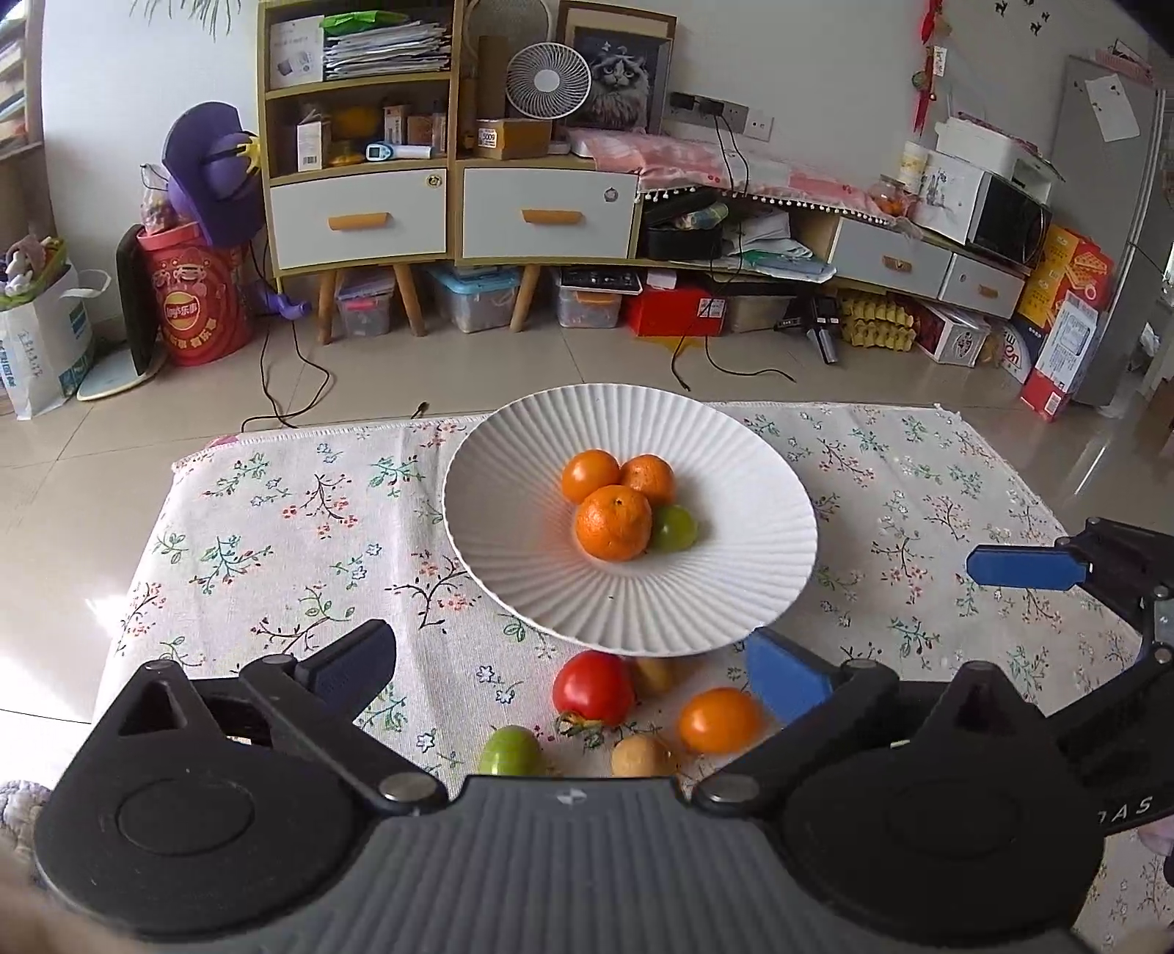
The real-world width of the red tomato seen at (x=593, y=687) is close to 3.8 cm.
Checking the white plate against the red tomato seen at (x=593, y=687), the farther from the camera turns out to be the white plate.
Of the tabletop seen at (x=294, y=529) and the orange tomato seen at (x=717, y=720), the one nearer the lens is the orange tomato.
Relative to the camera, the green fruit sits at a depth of 20.8 cm.
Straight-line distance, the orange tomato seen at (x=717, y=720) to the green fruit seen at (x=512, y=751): 9.1 cm.
